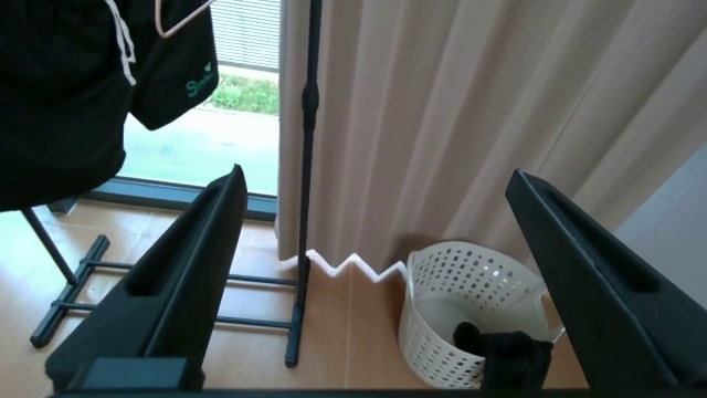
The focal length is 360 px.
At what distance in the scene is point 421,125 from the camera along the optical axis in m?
0.923

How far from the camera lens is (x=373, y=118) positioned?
966mm

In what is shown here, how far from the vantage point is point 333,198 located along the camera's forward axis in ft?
3.750

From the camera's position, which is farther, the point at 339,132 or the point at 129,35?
the point at 339,132

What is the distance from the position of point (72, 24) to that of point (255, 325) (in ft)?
3.181

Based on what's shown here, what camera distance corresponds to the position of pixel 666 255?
1027 millimetres

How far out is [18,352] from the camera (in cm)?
103.3

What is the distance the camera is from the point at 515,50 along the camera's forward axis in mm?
807

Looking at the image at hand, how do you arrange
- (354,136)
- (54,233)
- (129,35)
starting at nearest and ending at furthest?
(129,35) < (354,136) < (54,233)

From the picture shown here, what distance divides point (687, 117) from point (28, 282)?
79.52 inches

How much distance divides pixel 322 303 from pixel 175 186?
789mm

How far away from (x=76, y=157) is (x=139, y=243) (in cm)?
80.4

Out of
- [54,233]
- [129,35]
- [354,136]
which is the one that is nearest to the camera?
[129,35]

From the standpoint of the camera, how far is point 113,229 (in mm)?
1377

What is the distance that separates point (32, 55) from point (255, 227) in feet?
3.325

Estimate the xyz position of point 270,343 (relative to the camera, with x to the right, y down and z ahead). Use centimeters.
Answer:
(-27.8, 47.6, 118.0)

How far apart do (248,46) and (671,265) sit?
1380mm

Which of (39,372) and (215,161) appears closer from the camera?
(39,372)

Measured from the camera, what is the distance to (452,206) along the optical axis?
1115 millimetres

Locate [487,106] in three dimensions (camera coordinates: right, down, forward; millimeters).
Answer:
(341, -237, 909)

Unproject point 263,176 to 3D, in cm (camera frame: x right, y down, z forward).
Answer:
(-36.7, -9.5, 145.2)

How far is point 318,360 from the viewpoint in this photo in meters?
1.170
